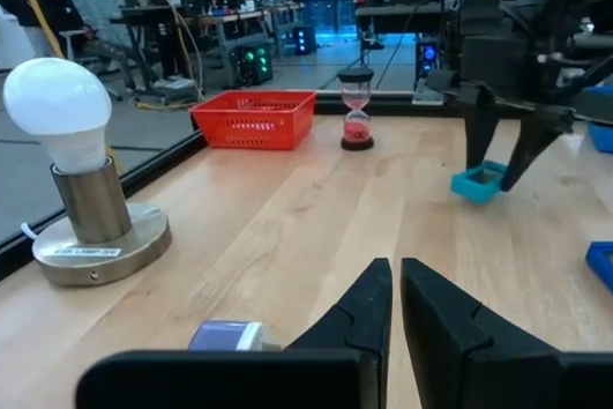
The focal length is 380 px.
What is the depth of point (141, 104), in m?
3.830
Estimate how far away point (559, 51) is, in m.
0.296
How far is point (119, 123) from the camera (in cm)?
348.7
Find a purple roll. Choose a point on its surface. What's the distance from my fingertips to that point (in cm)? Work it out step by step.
Where the fingertips would meet: pixel (391, 270), depth ≈ 11.0 cm
Purple roll: pixel (230, 335), depth ≈ 19.9 cm
Ahead = object depth − fingertip depth = 19.9 − 11.0 = 8.9 cm
Right of the fingertips ≈ -7.8 cm
Down from the fingertips ≈ 5.0 cm
Straight-line distance = √(ahead² + right² + down²) = √(8.9² + (-7.8)² + 5.0²) = 12.8 cm
